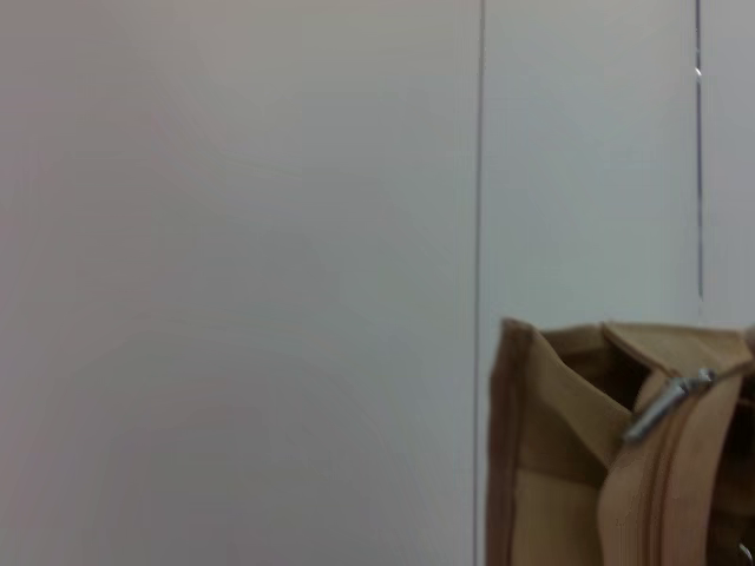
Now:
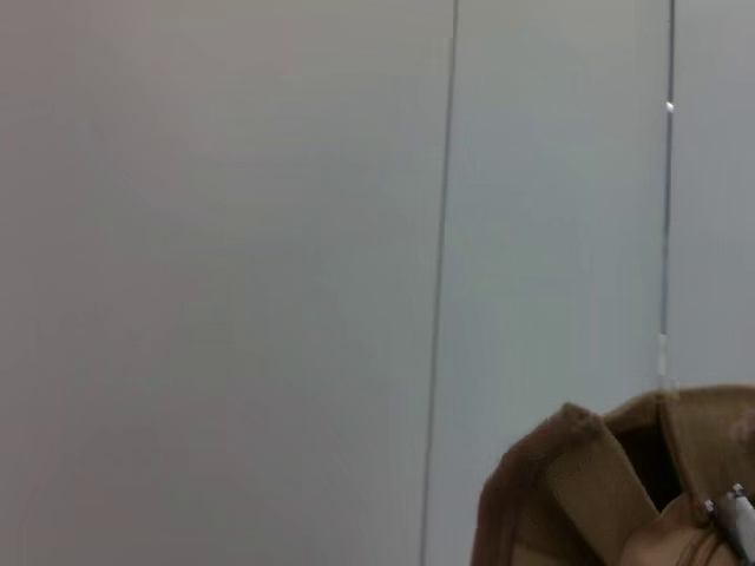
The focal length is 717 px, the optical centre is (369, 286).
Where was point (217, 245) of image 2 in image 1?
[276, 239]
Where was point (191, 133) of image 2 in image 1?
[249, 138]
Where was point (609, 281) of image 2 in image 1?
[644, 255]
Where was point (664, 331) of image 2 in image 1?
[701, 302]
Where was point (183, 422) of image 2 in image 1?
[254, 399]
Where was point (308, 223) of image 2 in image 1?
[356, 214]
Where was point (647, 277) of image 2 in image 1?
[682, 250]
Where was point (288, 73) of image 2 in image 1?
[333, 76]
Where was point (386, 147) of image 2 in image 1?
[425, 139]
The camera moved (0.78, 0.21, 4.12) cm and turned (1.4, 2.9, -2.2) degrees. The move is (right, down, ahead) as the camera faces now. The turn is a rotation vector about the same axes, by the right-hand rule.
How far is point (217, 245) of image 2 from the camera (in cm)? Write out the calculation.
In image 1: (276, 239)
Lens distortion: small
Corrected for the turn = (276, 239) rotated by (-1.4, -2.9, 2.2) degrees = (241, 252)
Parallax in x = 241 - 217 = 24 px
Pixels from centre = 241 - 369 = -128 px
Depth = (focal length * move right - pixels from centre * move ahead) / parallax = (717 * 0.78 - (-128) * 4.12) / 24 = (559.26 - (-527.36)) / 24 = 1086.62 / 24 = 45.3 cm
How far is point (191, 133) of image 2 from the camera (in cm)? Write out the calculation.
In image 1: (249, 138)
Lens distortion: small
Corrected for the turn = (249, 138) rotated by (-1.4, -2.9, 2.2) degrees = (218, 150)
Parallax in x = 218 - 191 = 27 px
Pixels from centre = 218 - 369 = -151 px
Depth = (focal length * move right - pixels from centre * move ahead) / parallax = (717 * 0.78 - (-151) * 4.12) / 27 = (559.26 - (-622.12)) / 27 = 1181.38 / 27 = 43.8 cm
